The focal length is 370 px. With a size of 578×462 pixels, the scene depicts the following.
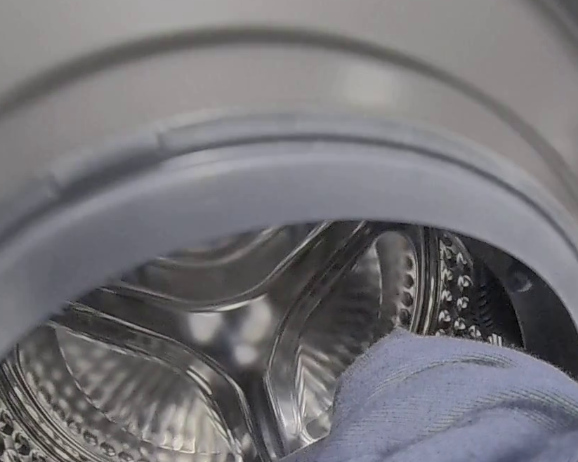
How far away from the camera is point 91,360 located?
1.148ft

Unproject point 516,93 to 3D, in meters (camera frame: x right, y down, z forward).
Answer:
(0.061, -0.043, 0.092)

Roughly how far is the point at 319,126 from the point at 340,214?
0.059 feet

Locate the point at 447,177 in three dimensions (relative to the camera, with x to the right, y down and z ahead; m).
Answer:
(0.036, -0.014, 0.082)

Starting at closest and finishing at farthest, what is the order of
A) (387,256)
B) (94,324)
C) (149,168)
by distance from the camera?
(149,168), (94,324), (387,256)

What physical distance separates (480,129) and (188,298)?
0.33 metres

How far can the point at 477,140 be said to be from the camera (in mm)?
90

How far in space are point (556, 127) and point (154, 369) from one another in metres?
0.39

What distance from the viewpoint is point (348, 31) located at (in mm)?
79

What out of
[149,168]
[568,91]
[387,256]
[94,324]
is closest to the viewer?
[149,168]

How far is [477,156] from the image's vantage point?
0.285 ft

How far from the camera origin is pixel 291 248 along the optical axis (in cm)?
38.5

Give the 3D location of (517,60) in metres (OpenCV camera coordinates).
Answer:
(0.059, -0.052, 0.090)

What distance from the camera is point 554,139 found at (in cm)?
9.8

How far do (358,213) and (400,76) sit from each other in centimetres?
3.5

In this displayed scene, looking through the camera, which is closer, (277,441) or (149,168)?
(149,168)

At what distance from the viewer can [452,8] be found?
0.272ft

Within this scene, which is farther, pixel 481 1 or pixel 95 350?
pixel 95 350

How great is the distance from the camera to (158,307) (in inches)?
14.11

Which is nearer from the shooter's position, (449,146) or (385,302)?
(449,146)

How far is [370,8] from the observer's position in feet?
0.26

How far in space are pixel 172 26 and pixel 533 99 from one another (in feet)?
0.31
